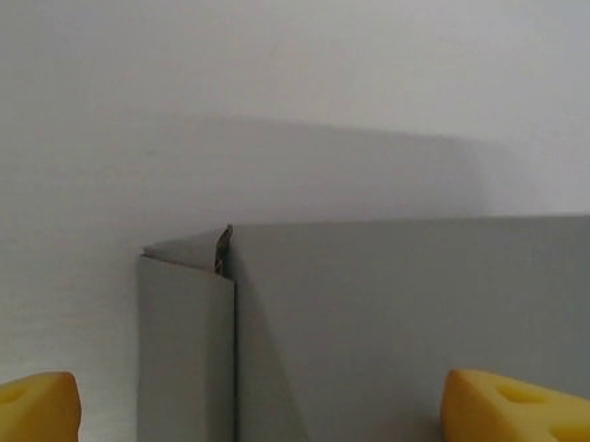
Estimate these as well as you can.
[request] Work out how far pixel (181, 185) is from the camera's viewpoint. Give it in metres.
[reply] 0.139 m.
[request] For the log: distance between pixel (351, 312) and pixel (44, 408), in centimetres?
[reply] 6.1 cm.
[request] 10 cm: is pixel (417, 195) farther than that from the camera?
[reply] Yep.
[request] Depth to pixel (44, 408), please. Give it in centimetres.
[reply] 7.9 cm.
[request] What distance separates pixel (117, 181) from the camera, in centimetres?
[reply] 12.8 cm.
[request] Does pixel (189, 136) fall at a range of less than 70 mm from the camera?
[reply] Nope.
